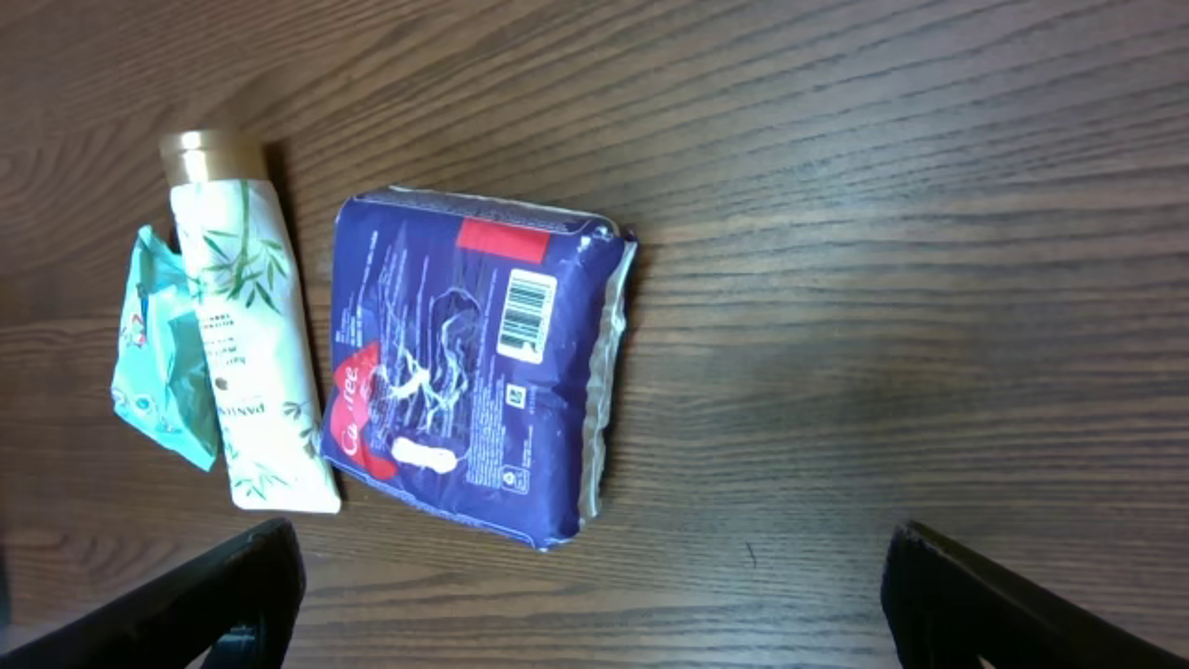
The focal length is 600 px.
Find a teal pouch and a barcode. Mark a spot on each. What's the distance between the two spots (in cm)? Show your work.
Teal pouch: pixel (162, 398), depth ≈ 35.0 cm
Barcode: pixel (530, 287), depth ≈ 22.5 cm
Difference in the image plane ≈ 23.5 cm
Depth difference = 35.0 - 22.5 = 12.5 cm
Distance = sqrt(difference in the image plane^2 + depth difference^2) = sqrt(23.5^2 + 12.5^2) = 26.6 cm
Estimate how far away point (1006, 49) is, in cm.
20.9
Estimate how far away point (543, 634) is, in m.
0.304
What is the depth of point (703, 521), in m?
0.266
